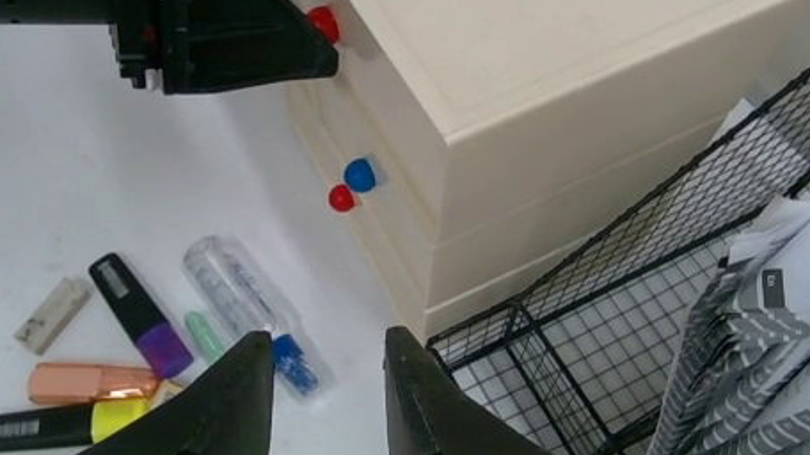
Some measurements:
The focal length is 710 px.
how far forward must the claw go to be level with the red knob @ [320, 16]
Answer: That'd be 21.4 cm.
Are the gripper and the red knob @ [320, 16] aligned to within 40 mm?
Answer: no
